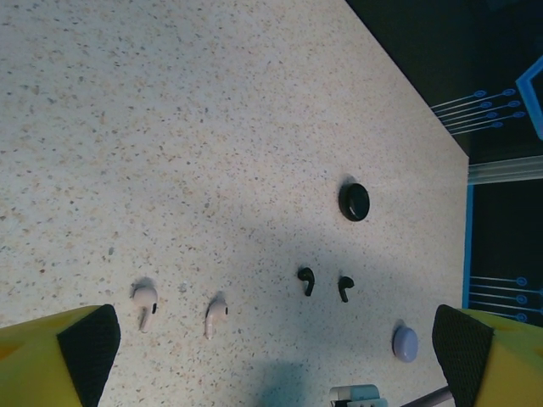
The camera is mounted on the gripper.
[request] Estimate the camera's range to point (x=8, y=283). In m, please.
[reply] 0.191 m.
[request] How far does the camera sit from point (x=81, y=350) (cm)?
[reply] 8.0 cm.
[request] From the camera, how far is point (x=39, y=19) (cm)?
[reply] 21.0 cm.
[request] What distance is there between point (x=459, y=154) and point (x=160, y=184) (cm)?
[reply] 70.8 cm.
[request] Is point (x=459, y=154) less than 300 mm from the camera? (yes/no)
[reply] No.
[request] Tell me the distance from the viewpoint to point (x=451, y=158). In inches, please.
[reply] 27.7 in.
